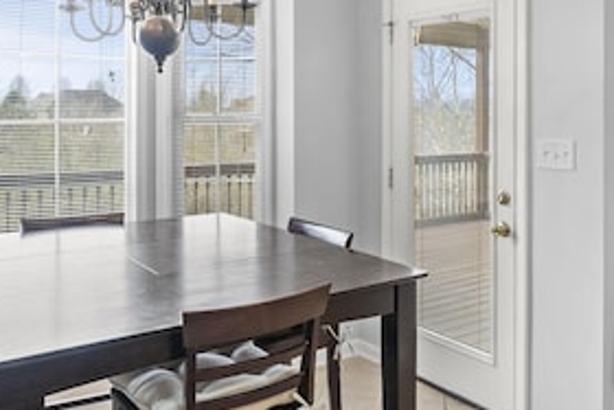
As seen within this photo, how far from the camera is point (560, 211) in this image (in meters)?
2.85

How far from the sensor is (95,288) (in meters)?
2.05

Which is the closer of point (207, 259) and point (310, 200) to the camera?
point (207, 259)

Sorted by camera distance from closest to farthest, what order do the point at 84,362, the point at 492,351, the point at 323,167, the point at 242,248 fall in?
the point at 84,362 < the point at 242,248 < the point at 492,351 < the point at 323,167

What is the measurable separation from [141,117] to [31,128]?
581 mm

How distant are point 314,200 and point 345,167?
11.0 inches

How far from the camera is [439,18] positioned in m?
3.30

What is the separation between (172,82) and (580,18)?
2.24m

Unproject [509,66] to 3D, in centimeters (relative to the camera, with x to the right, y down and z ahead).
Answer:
(93, -64, 298)

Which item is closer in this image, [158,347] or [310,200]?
[158,347]

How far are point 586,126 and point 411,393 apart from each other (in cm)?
131

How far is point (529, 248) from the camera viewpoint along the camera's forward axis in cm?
300

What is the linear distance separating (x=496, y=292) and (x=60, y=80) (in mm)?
2532

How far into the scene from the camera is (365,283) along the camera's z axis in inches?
81.4

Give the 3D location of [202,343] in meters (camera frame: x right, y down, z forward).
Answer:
(-0.25, 0.32, 1.67)

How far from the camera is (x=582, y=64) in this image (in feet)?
8.73

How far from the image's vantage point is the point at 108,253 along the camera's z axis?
8.25 ft

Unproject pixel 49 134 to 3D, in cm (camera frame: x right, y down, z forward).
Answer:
(-140, -39, 362)

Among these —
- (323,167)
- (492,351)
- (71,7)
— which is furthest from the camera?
(323,167)

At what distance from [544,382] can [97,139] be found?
259cm

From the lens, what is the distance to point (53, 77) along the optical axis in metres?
3.60

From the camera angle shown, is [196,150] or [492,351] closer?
[492,351]

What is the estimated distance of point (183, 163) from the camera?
390cm
